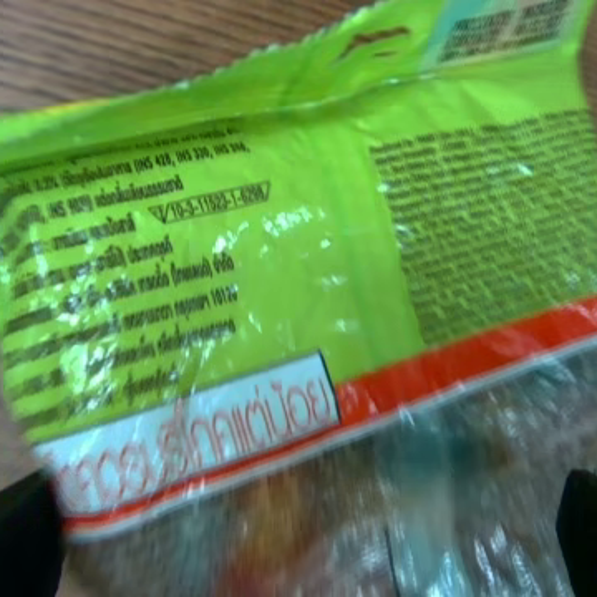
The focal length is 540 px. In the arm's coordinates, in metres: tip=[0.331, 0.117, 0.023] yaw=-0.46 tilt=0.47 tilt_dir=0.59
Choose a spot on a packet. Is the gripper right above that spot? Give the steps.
Packet: at (194, 282)
Where the gripper would land: (281, 438)
Gap right in the image ≈ -0.020 m
Gap up in the image ≈ 0.038 m
Image right, in the arm's axes = (cos(yaw), sin(yaw)) = (cos(-0.46), sin(-0.46)) = (0.896, -0.444)
Image up, in the arm's axes = (-sin(yaw), cos(yaw)) = (0.444, 0.896)
Move = gap right × image right + gap up × image up = -0.020 × (0.896, -0.444) + 0.038 × (0.444, 0.896) = (-0.001, 0.043) m
Target = tip + move = (0.331, 0.117) + (-0.001, 0.043) = (0.330, 0.160) m
Distance to move = √((-0.001)² + 0.043²) = 0.043 m
Lined up (within 0.02 m)? 0.043 ≥ 0.02, so no
